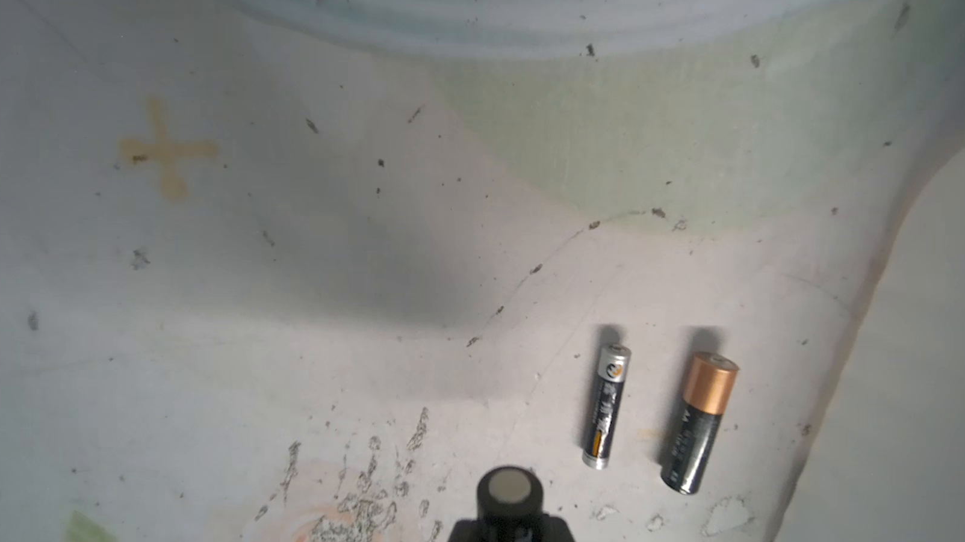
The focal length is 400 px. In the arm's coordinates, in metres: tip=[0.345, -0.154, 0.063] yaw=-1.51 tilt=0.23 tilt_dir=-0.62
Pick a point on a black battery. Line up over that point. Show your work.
Black battery: at (510, 495)
Spot straight below the gripper: (509, 522)
Error right in the picture: about -0.001 m
Error up in the picture: about 0.015 m
Picture right, in the arm's axes = (cos(yaw), sin(yaw)) = (cos(-1.51), sin(-1.51)) = (0.061, -0.998)
Picture up, in the arm's axes = (-sin(yaw), cos(yaw)) = (0.998, 0.061)
Move = error right * picture right + error up * picture up = -0.001 * (0.061, -0.998) + 0.015 * (0.998, 0.061) = (0.015, 0.002) m
New position = tip + move = (0.345, -0.154) + (0.015, 0.002) = (0.360, -0.152) m
Length of the move = sqrt(0.015^2 + 0.002^2) = 0.015 m
Lined up before moving (within 0.02 m)? 0.015 < 0.02, so yes
